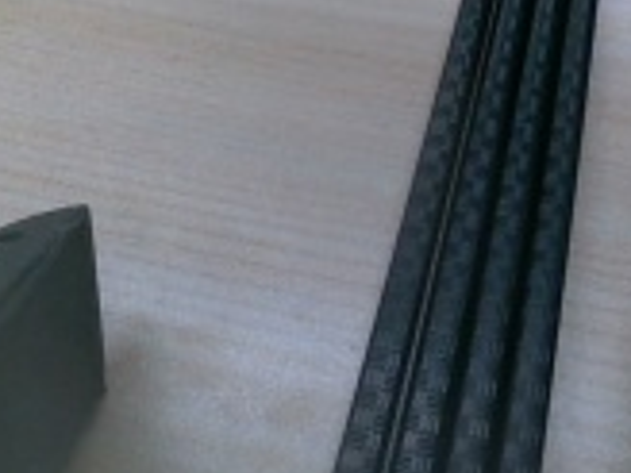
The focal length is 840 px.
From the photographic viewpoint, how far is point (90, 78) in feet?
0.423

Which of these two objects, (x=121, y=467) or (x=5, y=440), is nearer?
(x=5, y=440)

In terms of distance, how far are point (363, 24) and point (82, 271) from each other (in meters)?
0.068

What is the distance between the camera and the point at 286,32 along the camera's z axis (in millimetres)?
132

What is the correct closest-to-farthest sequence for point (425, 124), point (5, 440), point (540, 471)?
point (5, 440) → point (540, 471) → point (425, 124)

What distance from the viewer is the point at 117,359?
10.8 centimetres

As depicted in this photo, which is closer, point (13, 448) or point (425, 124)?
point (13, 448)

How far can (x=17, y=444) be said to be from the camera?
72 millimetres

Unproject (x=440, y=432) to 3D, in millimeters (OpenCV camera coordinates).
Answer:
(15, 24, 102)

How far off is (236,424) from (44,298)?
0.036 meters

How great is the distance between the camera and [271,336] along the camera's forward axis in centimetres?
11.0

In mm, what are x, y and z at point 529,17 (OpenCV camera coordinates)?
(34, -35, 132)

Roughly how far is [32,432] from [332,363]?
0.139 feet

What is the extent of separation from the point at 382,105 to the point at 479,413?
4.8 centimetres

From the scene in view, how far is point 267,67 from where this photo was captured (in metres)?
0.129

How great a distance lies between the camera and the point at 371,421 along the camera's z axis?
0.338 feet

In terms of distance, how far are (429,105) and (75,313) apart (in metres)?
0.064

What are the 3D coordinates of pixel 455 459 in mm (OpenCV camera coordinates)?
(17, 27, 100)

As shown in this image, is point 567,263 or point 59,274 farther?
point 567,263

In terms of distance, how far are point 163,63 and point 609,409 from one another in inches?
3.22

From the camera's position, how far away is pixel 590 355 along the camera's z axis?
107mm

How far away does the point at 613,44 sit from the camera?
0.130m

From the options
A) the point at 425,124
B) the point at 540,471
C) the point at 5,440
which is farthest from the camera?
the point at 425,124
